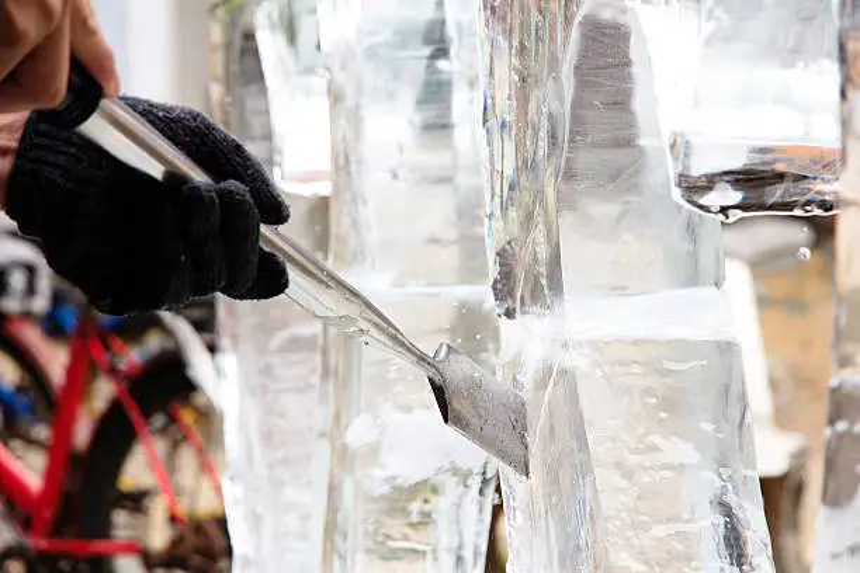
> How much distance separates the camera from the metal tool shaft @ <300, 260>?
Around 30 in.
